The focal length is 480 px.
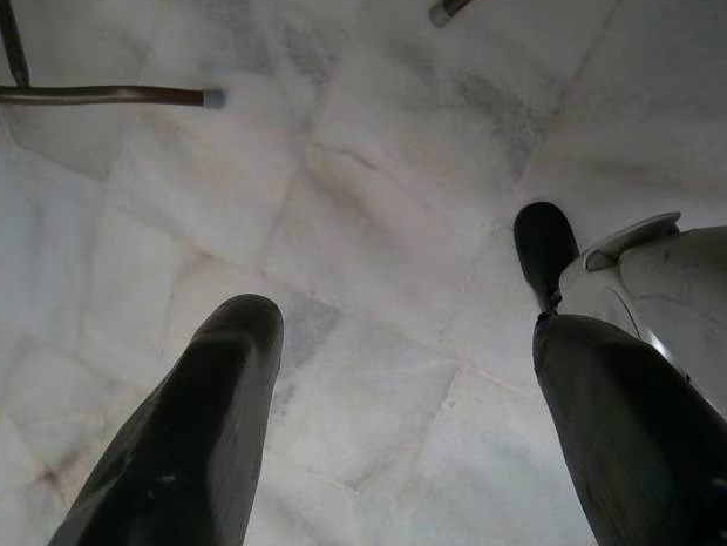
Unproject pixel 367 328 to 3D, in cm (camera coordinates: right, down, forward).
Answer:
(0.5, 7.9, 67.7)

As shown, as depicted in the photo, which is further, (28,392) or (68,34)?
(28,392)

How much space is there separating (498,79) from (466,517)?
60.6 centimetres

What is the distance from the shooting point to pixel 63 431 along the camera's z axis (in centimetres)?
82.9

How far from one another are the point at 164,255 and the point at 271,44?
1.147ft

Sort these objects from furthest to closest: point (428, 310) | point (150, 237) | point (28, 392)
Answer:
point (28, 392), point (150, 237), point (428, 310)

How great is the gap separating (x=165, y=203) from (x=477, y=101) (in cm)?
47.6

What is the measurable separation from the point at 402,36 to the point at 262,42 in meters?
0.20

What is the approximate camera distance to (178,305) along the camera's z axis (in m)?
0.74

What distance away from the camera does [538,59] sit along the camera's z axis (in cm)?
58.9

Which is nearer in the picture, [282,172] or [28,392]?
[282,172]

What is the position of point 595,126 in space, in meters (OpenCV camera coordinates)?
(0.287, -0.182, 0.587)

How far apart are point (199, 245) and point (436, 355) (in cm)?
38.5

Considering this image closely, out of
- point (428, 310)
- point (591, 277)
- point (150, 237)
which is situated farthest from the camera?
point (150, 237)

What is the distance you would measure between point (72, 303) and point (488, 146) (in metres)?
0.71

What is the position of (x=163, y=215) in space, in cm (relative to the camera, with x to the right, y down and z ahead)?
(-30.6, -8.8, 72.3)

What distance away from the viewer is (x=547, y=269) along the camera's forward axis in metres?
0.58

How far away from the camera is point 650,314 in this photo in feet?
0.72

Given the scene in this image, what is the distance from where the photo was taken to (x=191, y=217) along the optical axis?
0.71 metres

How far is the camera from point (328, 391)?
0.70m

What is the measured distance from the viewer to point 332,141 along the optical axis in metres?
0.66

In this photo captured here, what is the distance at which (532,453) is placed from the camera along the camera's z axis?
0.65 m
